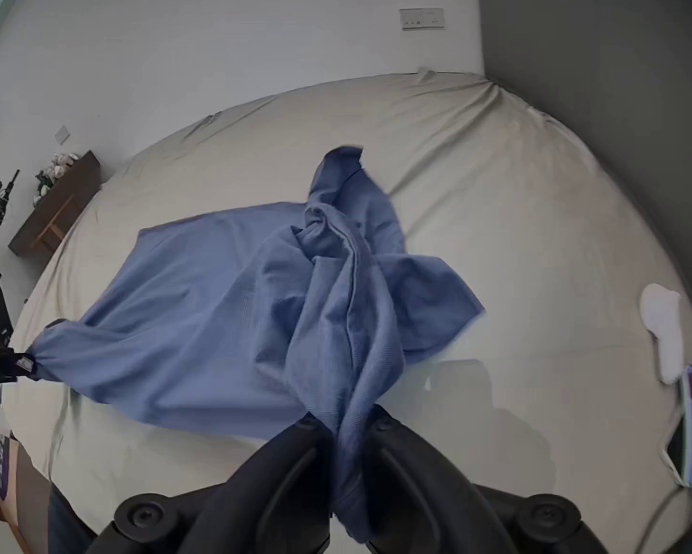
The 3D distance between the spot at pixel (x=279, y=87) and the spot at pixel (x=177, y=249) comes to 101.7 centimeters.
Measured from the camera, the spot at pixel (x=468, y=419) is 19.5 centimeters away.
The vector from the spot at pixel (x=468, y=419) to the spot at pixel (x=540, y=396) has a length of 7.5 centimeters.
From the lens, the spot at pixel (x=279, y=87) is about 101.7 centimeters away.
